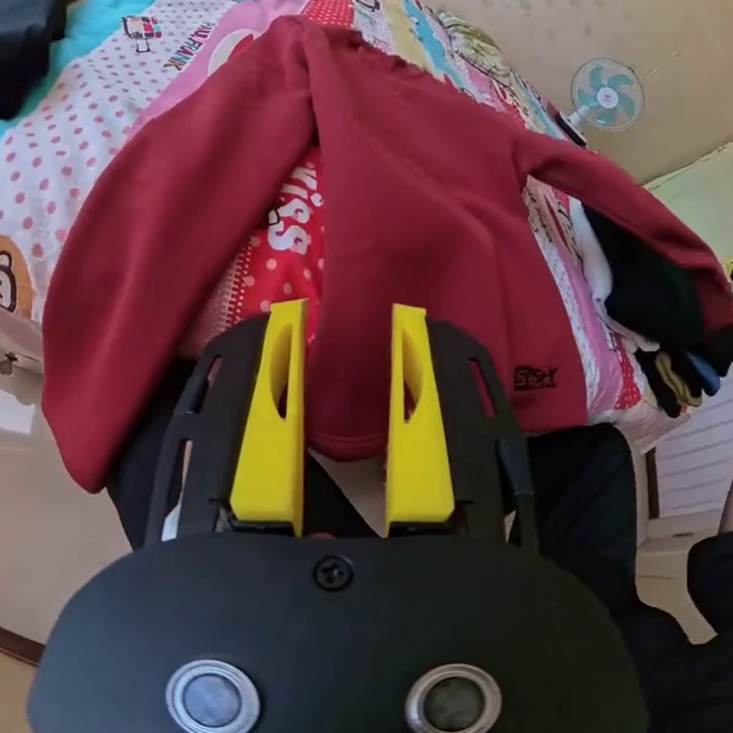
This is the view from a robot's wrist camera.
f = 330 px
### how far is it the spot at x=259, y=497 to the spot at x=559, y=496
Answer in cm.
64.2

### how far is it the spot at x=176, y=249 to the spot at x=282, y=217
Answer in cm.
9.4

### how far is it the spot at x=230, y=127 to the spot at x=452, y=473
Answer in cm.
30.8

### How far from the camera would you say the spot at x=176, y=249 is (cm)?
20.4

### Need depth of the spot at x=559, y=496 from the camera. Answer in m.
0.542

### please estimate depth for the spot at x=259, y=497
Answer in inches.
2.7

